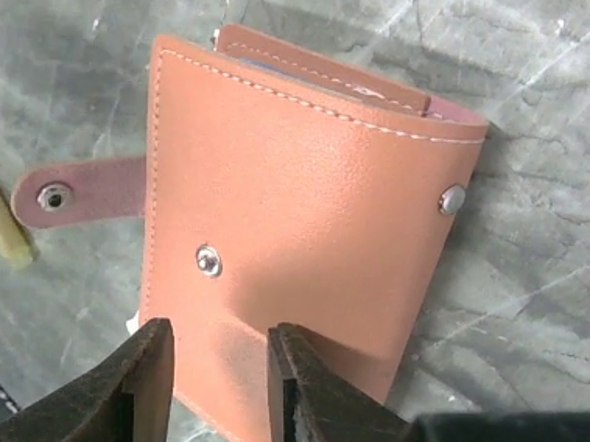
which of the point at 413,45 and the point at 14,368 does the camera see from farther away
the point at 14,368
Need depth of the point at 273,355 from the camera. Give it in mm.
118 mm
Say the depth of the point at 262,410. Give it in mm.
159 mm
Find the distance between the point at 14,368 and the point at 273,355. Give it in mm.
224 mm
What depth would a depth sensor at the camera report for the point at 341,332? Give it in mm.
139 mm
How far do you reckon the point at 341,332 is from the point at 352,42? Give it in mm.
65 mm
